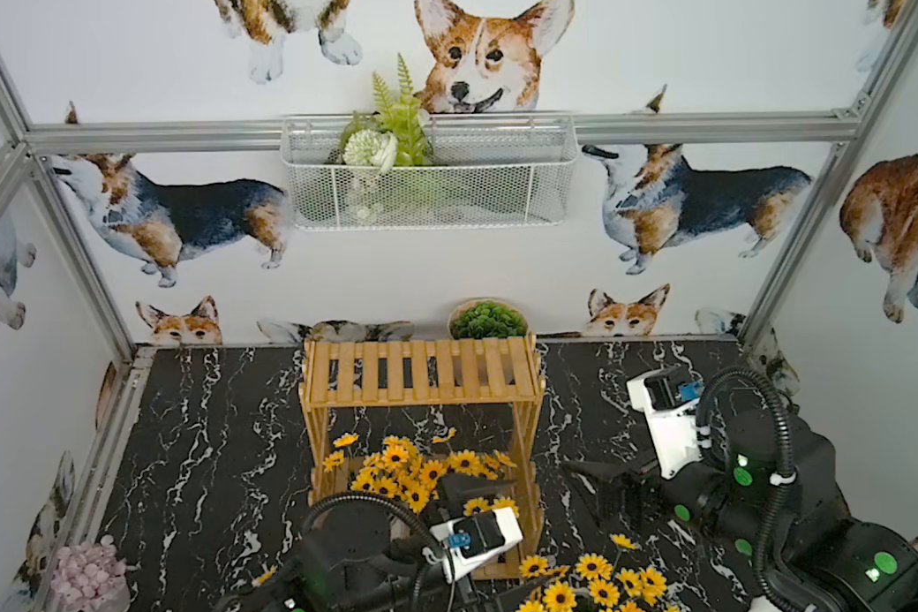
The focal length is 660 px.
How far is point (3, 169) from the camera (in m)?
0.88
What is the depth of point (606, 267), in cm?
114.9
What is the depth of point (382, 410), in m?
1.13
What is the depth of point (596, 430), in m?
1.12
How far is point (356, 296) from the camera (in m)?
1.20
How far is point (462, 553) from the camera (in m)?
0.55
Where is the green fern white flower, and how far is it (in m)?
(387, 138), 0.828 m
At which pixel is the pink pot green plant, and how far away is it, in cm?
(477, 318), 111.2 cm
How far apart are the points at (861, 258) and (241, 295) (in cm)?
101.0
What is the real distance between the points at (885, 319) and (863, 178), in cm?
21.7
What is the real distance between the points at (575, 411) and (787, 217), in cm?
46.9
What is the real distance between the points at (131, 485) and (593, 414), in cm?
77.5
